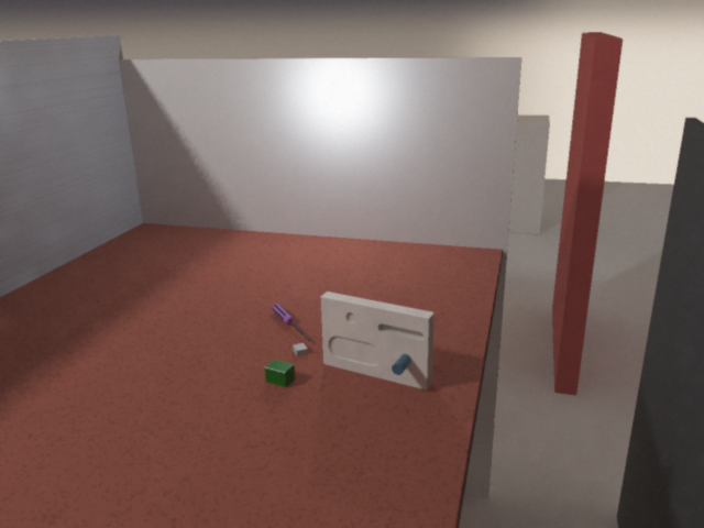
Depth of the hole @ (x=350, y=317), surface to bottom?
0.4 centimeters.
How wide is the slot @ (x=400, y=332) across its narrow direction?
1.4 centimeters.
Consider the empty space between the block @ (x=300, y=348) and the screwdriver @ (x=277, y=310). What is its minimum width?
1.3 centimeters.
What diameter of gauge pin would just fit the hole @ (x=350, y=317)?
1.8 centimeters.
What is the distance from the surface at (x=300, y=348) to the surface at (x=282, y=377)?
10.3 centimeters.
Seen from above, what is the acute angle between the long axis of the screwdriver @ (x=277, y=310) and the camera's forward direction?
28°.
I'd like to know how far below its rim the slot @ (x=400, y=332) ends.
1.2 centimeters.
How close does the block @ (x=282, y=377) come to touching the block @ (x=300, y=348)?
6.1 centimeters.
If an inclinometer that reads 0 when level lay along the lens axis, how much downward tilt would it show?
21°.
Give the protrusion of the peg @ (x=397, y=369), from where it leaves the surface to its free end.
3.3 centimeters.
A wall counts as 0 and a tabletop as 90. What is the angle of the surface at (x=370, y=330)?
0°.
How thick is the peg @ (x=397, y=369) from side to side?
1.8 centimeters.
